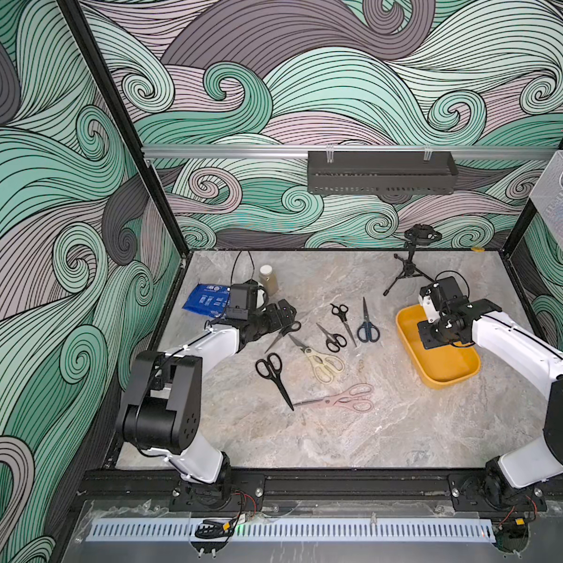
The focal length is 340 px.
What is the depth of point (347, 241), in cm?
126.8
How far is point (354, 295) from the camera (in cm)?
110.5
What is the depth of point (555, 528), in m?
0.71
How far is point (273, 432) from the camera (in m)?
0.84
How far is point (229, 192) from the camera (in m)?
1.10
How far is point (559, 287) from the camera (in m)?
1.01
